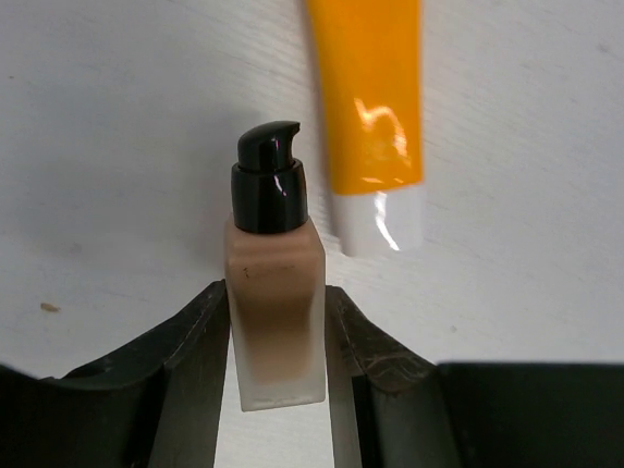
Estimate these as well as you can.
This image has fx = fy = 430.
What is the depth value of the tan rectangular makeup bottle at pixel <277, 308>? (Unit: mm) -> Roughly 130 mm from the viewpoint.
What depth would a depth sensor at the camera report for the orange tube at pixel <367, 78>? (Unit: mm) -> 152 mm, roughly.
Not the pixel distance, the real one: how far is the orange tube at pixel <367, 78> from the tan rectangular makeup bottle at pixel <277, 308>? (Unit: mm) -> Approximately 85 mm.
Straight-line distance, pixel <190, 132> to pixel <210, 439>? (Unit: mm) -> Close to 106 mm.
